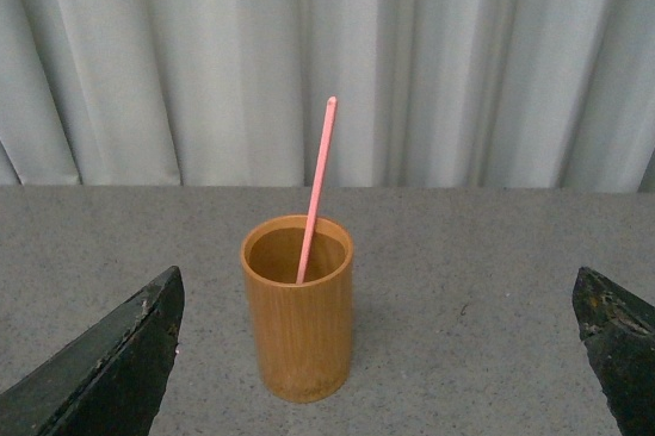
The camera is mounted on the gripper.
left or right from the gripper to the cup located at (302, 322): Left.
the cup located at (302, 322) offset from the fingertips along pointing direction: 158 mm.
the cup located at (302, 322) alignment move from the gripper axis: Left by 28 mm, down by 185 mm.
